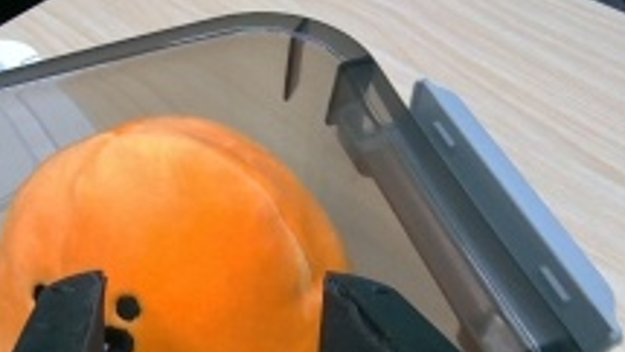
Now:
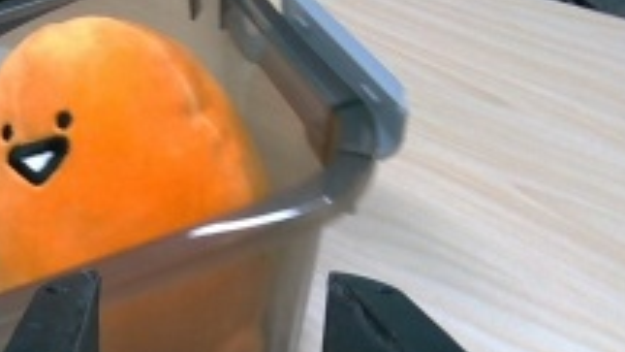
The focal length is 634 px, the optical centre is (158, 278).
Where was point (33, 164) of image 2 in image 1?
out of view
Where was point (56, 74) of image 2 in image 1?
[120, 237]
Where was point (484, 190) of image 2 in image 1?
hidden
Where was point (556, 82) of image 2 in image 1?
out of view
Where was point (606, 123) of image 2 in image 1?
out of view
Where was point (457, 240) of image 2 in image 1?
out of view
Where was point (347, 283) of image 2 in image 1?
on the gripper
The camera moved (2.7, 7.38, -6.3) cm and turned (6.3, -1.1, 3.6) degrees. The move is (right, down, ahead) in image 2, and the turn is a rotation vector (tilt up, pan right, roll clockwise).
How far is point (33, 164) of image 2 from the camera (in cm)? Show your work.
Same point in image 1: out of view, so can't triangulate
Depth ≈ 21.2 cm
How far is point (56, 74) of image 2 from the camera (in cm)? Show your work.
Same point in image 1: (120, 237)
Lens distortion: small
Corrected for the turn = (120, 237) rotated by (-6.3, 1.1, -3.6) degrees = (132, 309)
Parallax in y = 309 − 74 = 235 px
Pixels from centre = 309 − 278 = 31 px
Depth = (focal length × move down − pixels from centre × move ahead) ÷ parallax = (634 × 7.38 − 31 × (-6.3)) ÷ 235 = (4678.92 − (-195.3)) ÷ 235 = 4874.22 ÷ 235 = 20.7 cm
